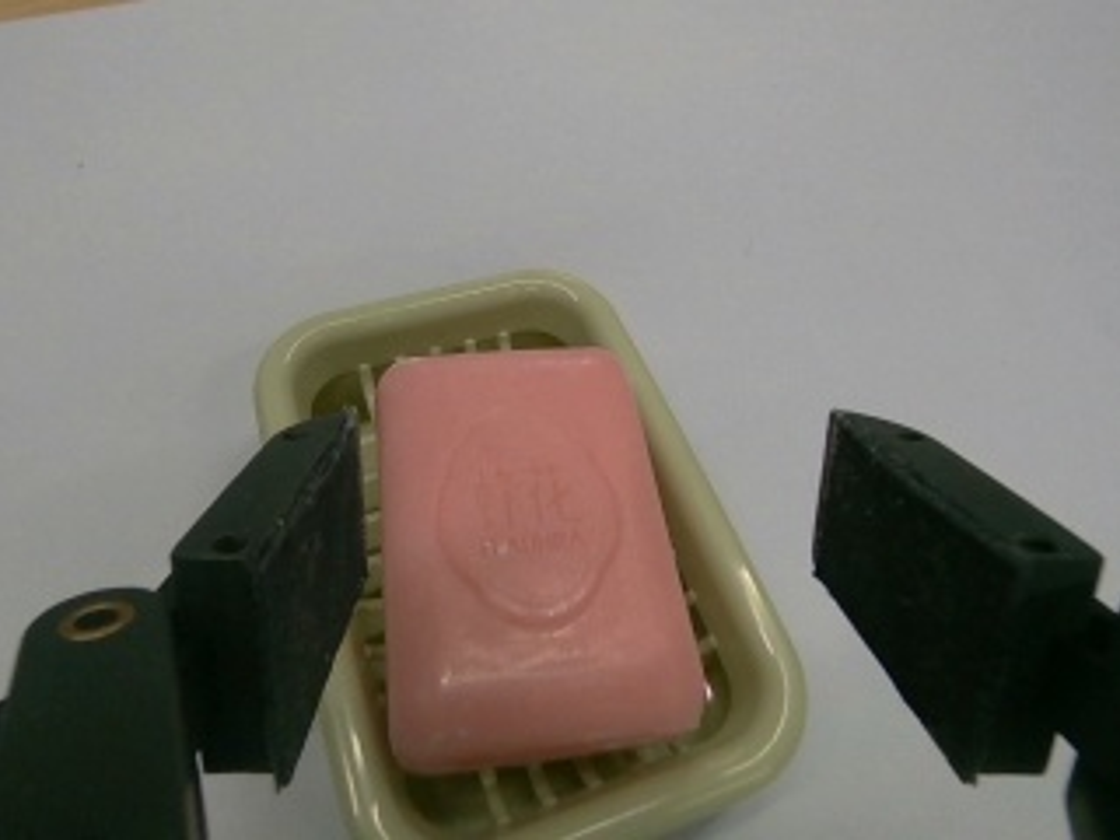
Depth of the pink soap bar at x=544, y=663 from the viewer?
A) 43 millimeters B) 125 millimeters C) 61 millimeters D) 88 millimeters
B
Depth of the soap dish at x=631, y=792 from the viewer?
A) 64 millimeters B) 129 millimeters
B
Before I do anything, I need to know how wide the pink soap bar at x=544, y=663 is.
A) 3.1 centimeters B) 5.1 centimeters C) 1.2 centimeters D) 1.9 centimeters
B
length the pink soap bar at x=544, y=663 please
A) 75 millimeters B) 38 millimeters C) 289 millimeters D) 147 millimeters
A
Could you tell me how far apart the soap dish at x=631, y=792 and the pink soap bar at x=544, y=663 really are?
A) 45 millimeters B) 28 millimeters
B
